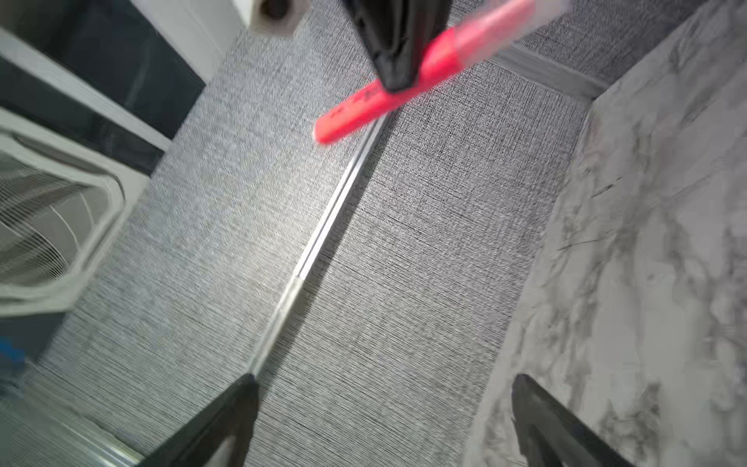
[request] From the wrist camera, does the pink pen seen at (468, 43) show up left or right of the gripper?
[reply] right
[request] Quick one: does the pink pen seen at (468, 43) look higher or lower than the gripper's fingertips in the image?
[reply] higher
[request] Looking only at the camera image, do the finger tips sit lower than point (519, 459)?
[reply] no
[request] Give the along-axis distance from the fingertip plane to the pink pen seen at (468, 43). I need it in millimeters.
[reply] approx. 63 millimeters
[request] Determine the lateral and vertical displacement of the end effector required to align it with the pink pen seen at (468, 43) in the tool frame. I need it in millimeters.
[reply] 34 millimeters to the right; 106 millimeters up
